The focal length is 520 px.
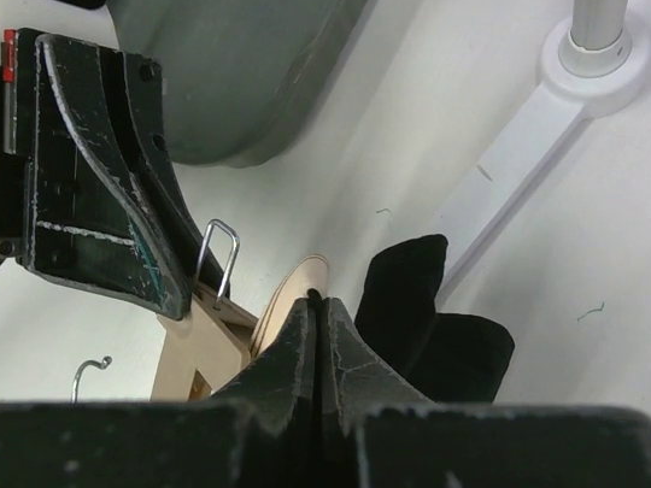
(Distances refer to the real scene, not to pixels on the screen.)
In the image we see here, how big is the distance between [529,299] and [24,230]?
0.853 ft

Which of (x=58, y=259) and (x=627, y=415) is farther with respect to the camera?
(x=58, y=259)

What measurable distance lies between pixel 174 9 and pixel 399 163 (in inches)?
9.78

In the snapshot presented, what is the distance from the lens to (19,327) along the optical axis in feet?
1.441

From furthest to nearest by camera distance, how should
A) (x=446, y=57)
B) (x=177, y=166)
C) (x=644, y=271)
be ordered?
(x=177, y=166) → (x=446, y=57) → (x=644, y=271)

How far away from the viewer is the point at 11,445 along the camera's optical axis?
0.107ft

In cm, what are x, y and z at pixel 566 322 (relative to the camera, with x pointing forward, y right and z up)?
(29.0, 13.5, -4.4)

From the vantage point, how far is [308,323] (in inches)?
4.68

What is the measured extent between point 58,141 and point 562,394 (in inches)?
10.98

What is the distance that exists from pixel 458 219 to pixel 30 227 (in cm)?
21.9

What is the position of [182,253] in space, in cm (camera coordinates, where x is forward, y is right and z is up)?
(20.6, -5.6, -0.4)

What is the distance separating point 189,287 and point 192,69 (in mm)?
278

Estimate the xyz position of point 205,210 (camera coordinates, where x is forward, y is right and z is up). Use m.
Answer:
(0.393, -0.090, 0.025)

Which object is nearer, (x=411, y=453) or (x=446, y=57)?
(x=411, y=453)

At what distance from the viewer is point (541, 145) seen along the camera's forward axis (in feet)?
0.970

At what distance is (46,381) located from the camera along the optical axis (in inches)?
16.44

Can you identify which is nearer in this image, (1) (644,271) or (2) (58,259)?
(2) (58,259)

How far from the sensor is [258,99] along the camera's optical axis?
39.1cm

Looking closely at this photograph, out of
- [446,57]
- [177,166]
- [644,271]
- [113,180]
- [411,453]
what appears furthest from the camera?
[177,166]

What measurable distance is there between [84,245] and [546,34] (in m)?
0.294

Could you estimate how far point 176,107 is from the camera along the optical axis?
0.419 m

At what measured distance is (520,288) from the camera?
0.302 m

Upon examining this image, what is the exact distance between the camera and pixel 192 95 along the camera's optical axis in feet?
1.362
